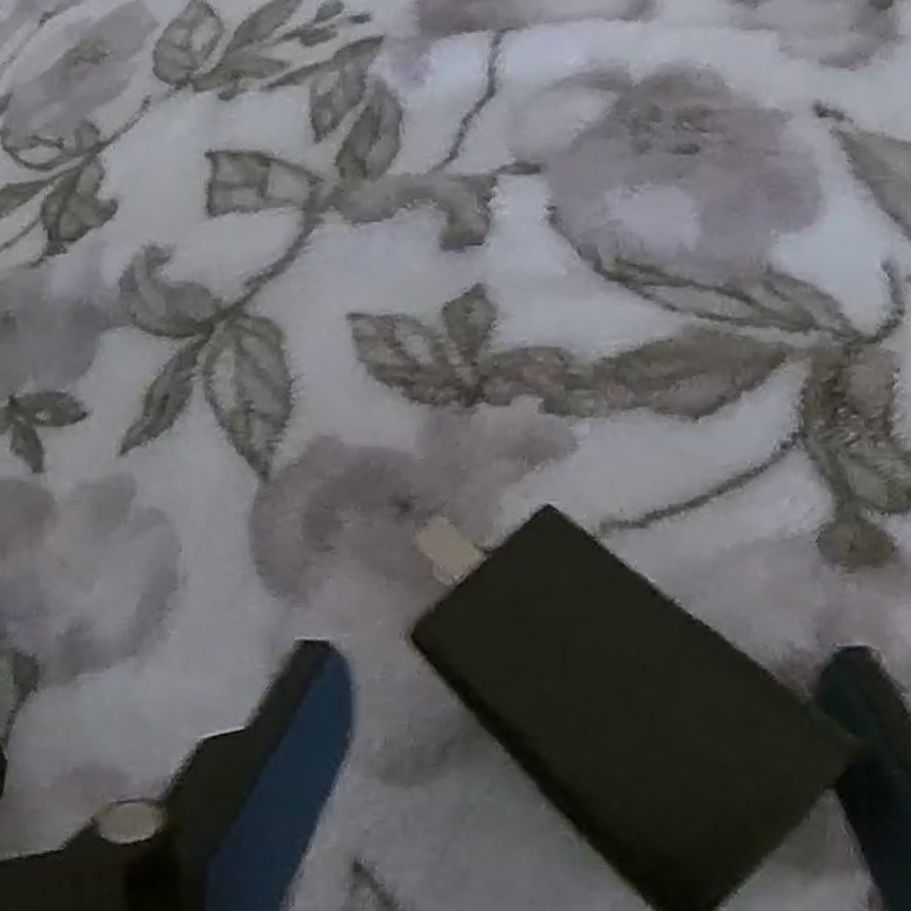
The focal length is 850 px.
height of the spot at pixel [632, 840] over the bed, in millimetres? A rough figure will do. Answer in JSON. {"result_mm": 38}
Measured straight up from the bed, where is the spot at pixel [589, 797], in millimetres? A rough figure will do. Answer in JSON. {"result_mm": 37}
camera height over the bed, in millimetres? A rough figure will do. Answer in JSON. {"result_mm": 133}
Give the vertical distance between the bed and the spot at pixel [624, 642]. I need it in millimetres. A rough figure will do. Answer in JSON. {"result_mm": 36}
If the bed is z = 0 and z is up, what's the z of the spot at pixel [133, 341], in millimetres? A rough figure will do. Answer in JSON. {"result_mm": 0}
